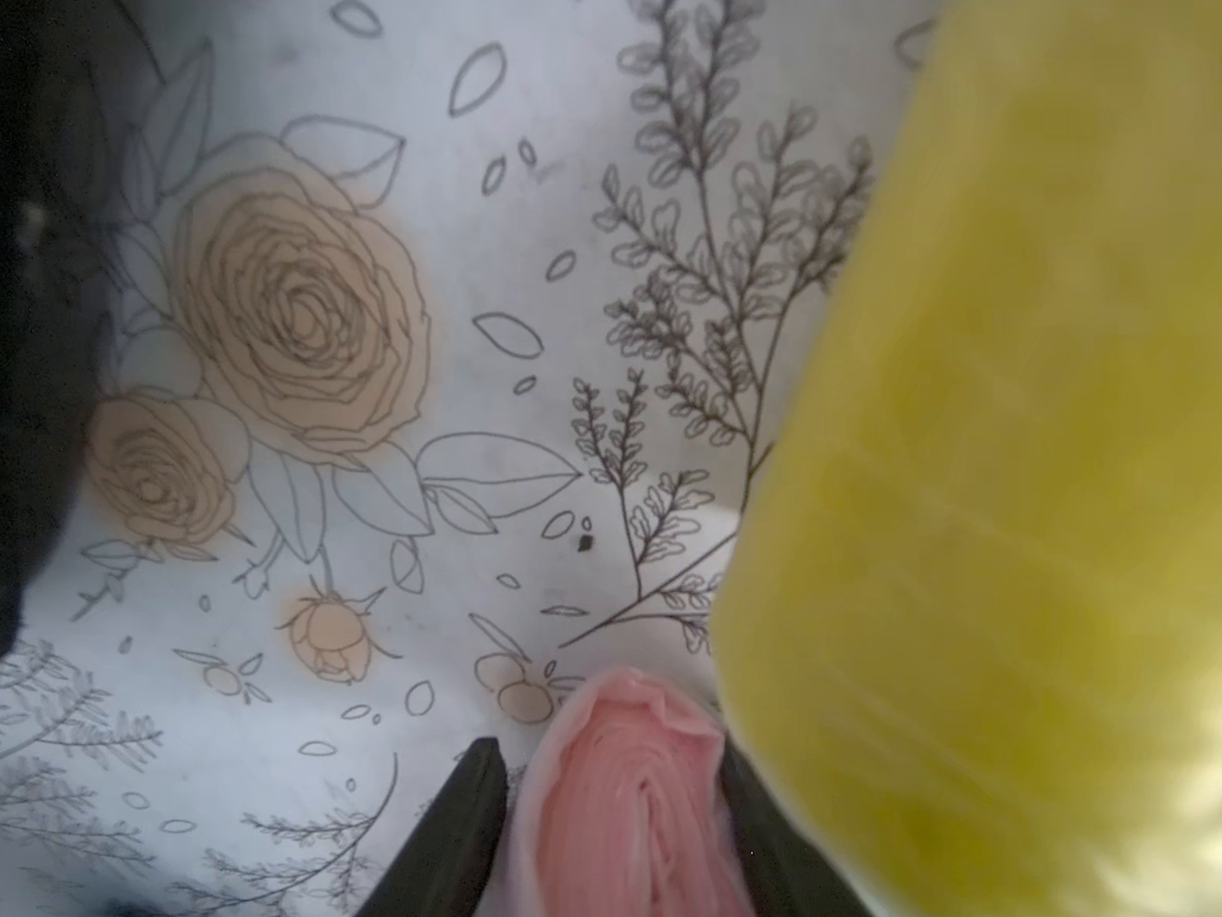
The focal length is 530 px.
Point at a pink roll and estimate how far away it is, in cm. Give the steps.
Position in the image: (621, 839)
Edges: (519, 795), (720, 795)
Apparent size = 720 - 519 = 201 px
Real size ≈ 3.2 cm
Depth = focal length * real size / apparent size = 530 * 3.2 / 201 = 8.4 cm
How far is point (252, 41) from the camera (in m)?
0.07
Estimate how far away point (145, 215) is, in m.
0.07
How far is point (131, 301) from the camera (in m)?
0.08
